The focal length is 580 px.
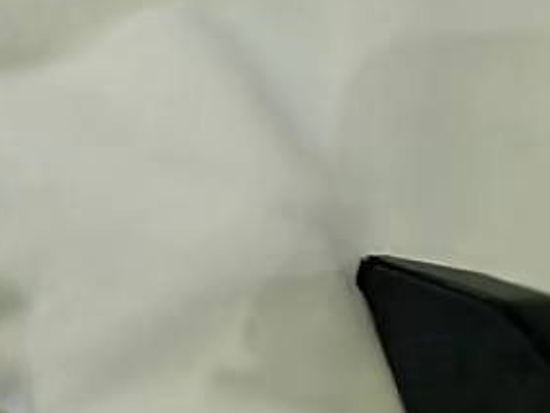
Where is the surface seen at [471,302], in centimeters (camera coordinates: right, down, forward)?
(2.3, 1.2, 7.6)

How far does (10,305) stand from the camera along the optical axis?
94 mm

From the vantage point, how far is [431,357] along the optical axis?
0.085 m

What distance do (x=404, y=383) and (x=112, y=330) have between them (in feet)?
0.150

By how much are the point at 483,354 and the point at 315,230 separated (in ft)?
0.125

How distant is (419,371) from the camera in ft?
0.286

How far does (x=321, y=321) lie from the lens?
101 millimetres

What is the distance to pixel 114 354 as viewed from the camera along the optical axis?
9.1 cm

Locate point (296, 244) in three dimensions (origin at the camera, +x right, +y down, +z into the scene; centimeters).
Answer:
(0.4, 0.7, 10.5)

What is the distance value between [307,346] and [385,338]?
13 millimetres

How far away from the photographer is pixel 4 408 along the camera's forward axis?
0.091 metres

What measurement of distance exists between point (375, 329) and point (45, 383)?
0.055 m

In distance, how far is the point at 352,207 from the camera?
108 mm

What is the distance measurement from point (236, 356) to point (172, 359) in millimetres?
12

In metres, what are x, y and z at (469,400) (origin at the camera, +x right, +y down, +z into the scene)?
(0.023, 0.024, 0.076)

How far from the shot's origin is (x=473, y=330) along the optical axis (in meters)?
0.076

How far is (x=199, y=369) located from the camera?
0.331 ft
